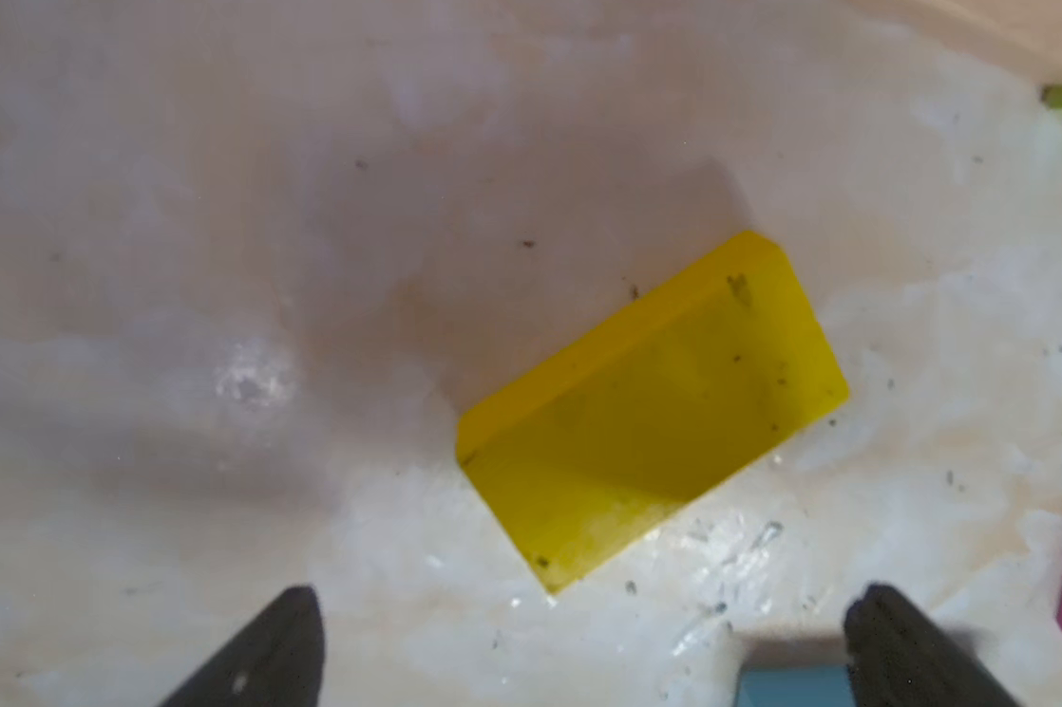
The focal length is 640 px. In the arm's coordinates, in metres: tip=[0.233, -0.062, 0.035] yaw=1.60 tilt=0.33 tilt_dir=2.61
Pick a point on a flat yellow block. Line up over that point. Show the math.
Flat yellow block: pixel (648, 408)
Going straight down, the gripper lands at: (572, 569)
Offset right in the image ≈ 0.013 m
Offset up in the image ≈ 0.026 m
Image right, in the arm's axes = (cos(yaw), sin(yaw)) = (cos(1.60), sin(1.60)) = (-0.029, 1.000)
Image up, in the arm's axes = (-sin(yaw), cos(yaw)) = (-1.000, -0.029)
Move = offset right × image right + offset up × image up = 0.013 × (-0.029, 1.000) + 0.026 × (-1.000, -0.029) = (-0.026, 0.012) m
Goal = tip + move = (0.233, -0.062) + (-0.026, 0.012) = (0.207, -0.050) m
Length of the move = √((-0.026)² + 0.012²) = 0.029 m
Lined up before moving (within 0.02 m)? 0.029 ≥ 0.02, so no
